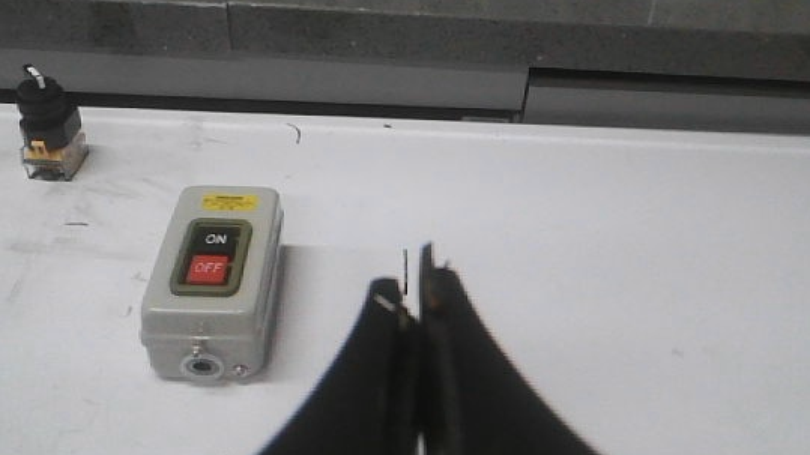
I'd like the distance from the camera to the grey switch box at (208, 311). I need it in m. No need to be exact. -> 0.35 m
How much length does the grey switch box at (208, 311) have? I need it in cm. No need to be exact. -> 11 cm
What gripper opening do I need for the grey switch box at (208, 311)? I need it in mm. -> 61 mm
